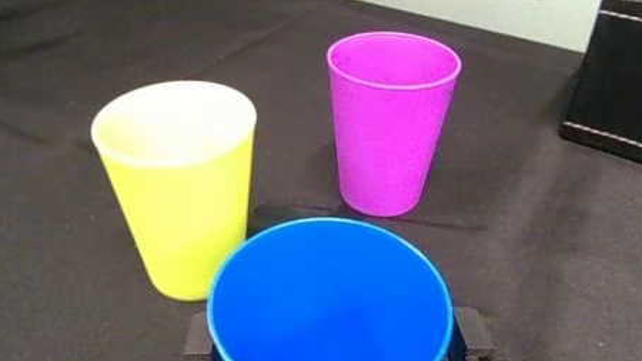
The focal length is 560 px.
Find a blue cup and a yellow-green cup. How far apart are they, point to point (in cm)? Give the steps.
Blue cup: at (330, 314), depth ≈ 18.4 cm
Yellow-green cup: at (171, 140), depth ≈ 24.9 cm
Offset in the image plane ≈ 8.9 cm
Depth offset = 24.9 - 18.4 = 6.5 cm
Distance = sqrt(offset in the image plane^2 + depth offset^2) = sqrt(8.9^2 + 6.5^2) = 11.0 cm
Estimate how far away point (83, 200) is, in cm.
30.9
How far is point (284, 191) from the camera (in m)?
0.316
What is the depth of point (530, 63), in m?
0.451
